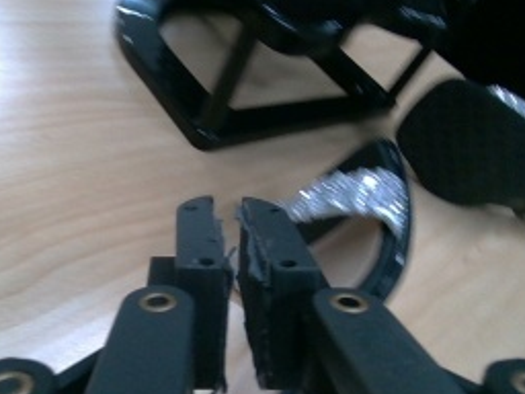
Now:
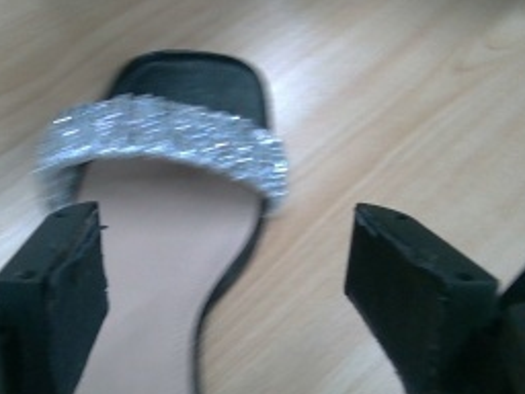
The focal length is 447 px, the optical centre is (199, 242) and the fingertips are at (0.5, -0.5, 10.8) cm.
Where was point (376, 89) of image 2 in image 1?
[417, 262]
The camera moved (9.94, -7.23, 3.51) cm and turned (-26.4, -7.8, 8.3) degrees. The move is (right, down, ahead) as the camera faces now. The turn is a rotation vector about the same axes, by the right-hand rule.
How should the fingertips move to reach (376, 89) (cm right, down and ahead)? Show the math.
Same point in image 1: (417, 262)
Lens distortion: small
Corrected for the turn = (417, 262) rotated by (26.4, 7.8, -8.3) degrees = (515, -9)
Parallax in x = 515 - 376 = 139 px
Pixels from centre = 515 - 199 = 316 px
Depth = (focal length * move right - pixels from centre * move ahead) / parallax = (447 * 9.94 - 316 * 3.51) / 139 = (4443.18 - 1109.16) / 139 = 3334.02 / 139 = 24.0 cm
Right of the camera = (x - centre x) * depth / focal length = (376 - 199) * 24.0 / 447 = 9.5 cm
Down from the camera = (y - centre y) * depth / focal length = (89 - 242) * 24.0 / 447 = -8.2 cm
From the fingertips = (right, down, depth) - fingertips = (9.5, -8.2, 24.0) - (0.5, -0.5, 10.8) = (9.0, -7.7, 13.2) cm
Between the fingers? no
